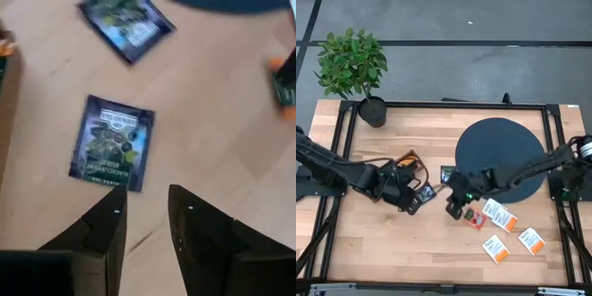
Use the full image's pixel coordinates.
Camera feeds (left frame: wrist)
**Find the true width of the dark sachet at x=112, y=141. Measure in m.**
about 0.064 m

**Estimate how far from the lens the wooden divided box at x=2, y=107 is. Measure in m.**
about 0.175 m

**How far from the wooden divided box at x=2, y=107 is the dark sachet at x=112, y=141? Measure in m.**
about 0.097 m

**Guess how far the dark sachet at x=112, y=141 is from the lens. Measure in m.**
about 0.236 m

